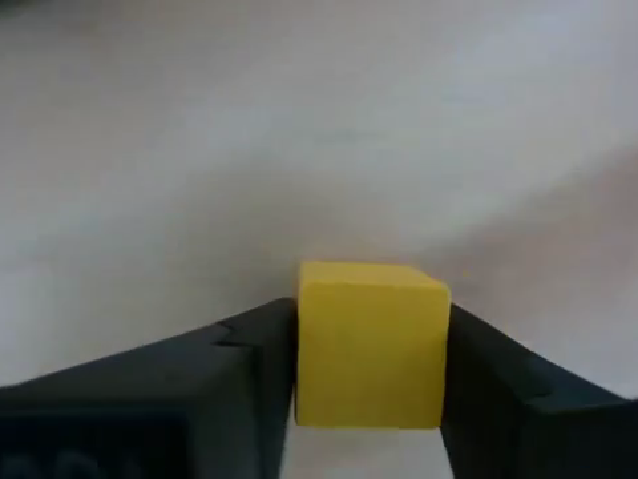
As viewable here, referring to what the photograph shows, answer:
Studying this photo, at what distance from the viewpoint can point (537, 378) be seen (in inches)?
2.54

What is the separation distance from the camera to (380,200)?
0.11m

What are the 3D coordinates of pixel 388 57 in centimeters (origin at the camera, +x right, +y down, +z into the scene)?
(1.8, -4.6, 10.9)

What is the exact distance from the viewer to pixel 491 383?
6.7 centimetres

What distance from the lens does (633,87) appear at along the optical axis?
12.0 cm

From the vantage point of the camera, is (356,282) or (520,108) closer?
(356,282)

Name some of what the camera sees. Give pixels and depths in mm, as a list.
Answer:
- small yellow cube [368, 343]: 85 mm

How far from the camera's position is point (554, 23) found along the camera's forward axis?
0.378ft

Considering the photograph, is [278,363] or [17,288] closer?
[278,363]

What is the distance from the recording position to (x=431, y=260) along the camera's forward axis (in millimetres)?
114

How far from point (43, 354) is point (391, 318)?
0.08 m

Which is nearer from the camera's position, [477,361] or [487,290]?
[477,361]

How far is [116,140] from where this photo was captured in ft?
0.33

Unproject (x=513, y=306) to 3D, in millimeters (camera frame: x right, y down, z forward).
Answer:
(54, 19, 119)

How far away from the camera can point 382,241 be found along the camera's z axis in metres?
0.11

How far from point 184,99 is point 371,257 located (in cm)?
6.0

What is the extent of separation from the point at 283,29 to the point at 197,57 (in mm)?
22
